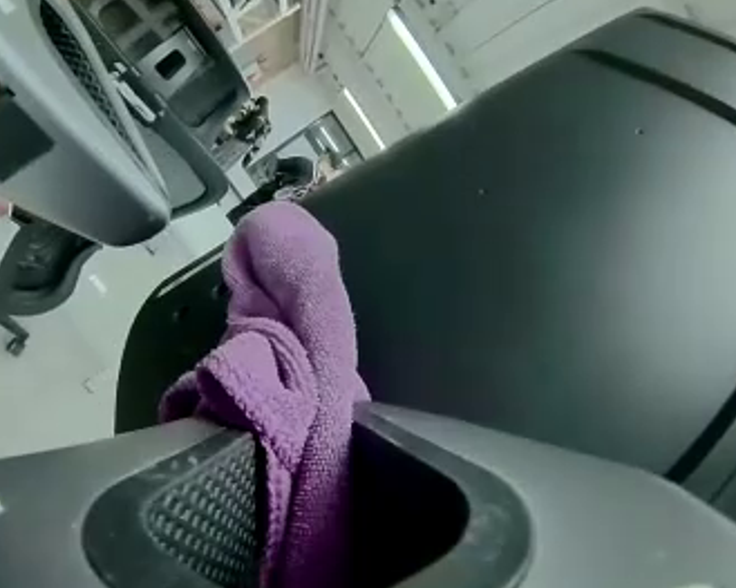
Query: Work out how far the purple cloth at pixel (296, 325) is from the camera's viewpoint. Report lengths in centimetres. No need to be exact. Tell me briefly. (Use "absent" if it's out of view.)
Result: Relative to the camera, the purple cloth at pixel (296, 325) sits at a depth of 11cm.
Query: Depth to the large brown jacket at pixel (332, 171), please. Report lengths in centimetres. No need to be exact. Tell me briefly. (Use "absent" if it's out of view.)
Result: absent
